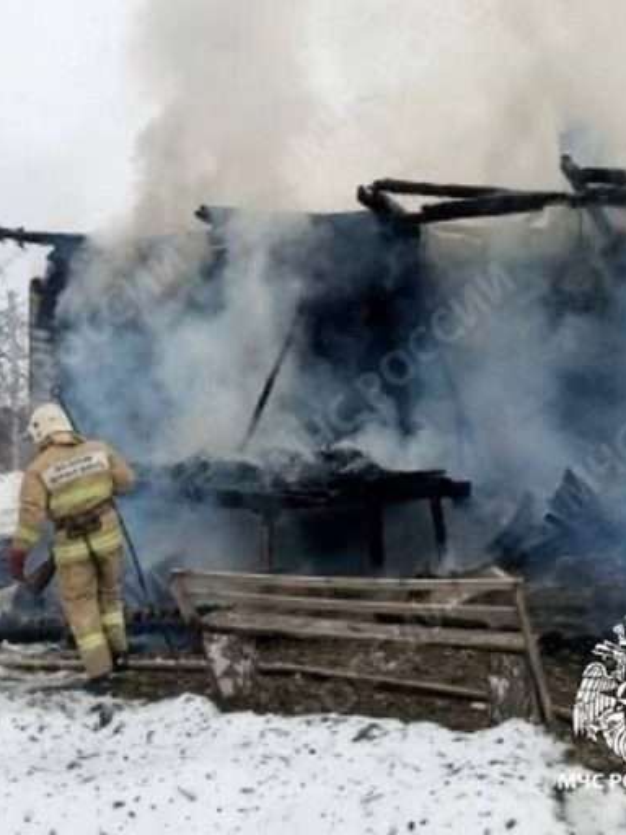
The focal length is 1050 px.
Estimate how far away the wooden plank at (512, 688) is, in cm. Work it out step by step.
Edges: (498, 653), (498, 723)
True size ~ 33.3 cm
Apparent size = 723 - 653 = 70 px
Distance = focal length * true size / apparent size = 1050 * 33.3 / 70 = 499.5 cm
